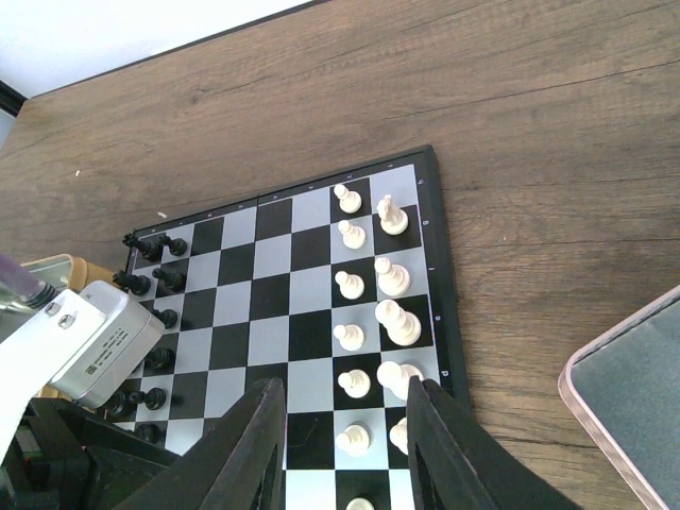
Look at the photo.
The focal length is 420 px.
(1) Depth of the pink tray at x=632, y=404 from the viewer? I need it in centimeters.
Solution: 20 cm
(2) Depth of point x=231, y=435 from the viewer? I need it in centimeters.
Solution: 7 cm
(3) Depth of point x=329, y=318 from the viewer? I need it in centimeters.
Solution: 27 cm
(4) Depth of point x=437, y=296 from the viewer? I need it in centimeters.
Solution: 25 cm
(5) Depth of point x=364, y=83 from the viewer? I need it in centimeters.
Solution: 36 cm
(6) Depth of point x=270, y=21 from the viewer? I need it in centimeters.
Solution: 46 cm
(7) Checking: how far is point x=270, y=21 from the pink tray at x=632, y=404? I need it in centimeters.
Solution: 48 cm
